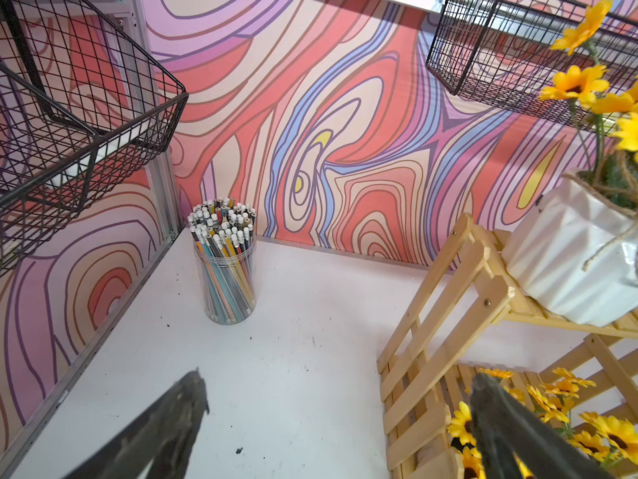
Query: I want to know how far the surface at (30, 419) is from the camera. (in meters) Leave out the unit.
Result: 0.371
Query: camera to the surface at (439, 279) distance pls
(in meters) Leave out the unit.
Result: 0.291
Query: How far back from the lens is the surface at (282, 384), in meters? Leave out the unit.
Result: 0.402
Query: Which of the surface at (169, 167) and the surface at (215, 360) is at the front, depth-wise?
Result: surface at (215, 360)
